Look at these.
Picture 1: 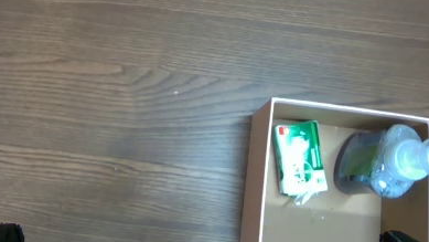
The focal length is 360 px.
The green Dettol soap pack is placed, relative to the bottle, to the left in this shot.
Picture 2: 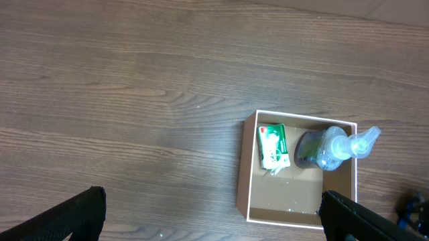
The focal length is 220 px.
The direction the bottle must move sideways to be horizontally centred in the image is left.
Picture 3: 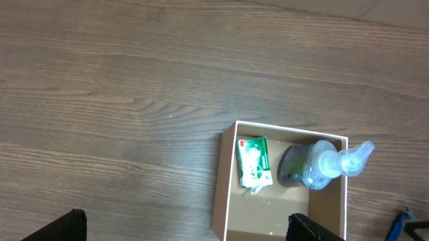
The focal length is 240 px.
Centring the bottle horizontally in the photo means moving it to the left.
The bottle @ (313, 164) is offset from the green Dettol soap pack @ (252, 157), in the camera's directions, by 73 mm right, 4 mm down and 75 mm back.
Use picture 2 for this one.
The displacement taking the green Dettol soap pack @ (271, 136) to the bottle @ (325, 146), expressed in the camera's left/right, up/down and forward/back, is 73 mm right, 12 mm down and 75 mm back.
